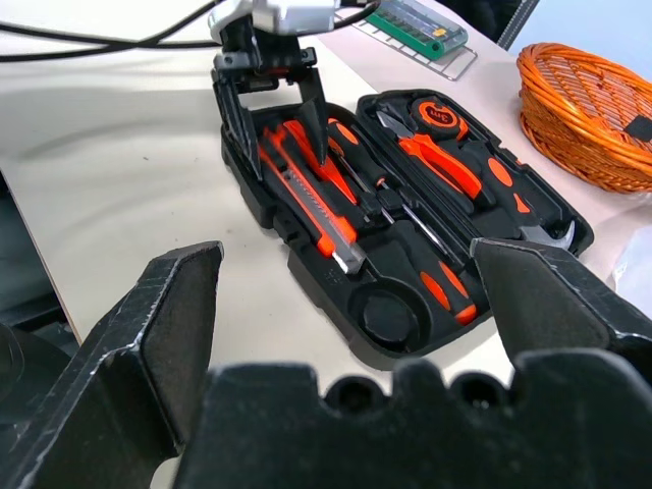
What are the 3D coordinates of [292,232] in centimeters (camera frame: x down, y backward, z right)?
(-0.6, -27.3, -1.9)

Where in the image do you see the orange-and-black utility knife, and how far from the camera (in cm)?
(317, 209), 29.2 cm

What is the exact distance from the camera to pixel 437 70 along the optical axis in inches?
22.14

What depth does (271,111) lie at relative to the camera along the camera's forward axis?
344 mm

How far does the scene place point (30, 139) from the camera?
29.0 cm

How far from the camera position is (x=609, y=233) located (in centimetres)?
42.6

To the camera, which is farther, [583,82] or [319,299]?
[583,82]

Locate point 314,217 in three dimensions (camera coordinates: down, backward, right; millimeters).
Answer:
(-17, -287, -5)

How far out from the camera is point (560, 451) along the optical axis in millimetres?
41

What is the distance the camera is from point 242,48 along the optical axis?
0.27 m

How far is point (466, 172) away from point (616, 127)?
0.34 m

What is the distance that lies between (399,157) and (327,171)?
0.07 m

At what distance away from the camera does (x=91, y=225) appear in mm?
261

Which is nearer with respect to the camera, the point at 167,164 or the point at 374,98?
the point at 167,164

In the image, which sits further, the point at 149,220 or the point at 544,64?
the point at 544,64

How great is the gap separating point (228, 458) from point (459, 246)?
0.29 meters

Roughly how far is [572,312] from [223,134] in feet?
0.94

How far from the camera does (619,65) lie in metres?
0.53
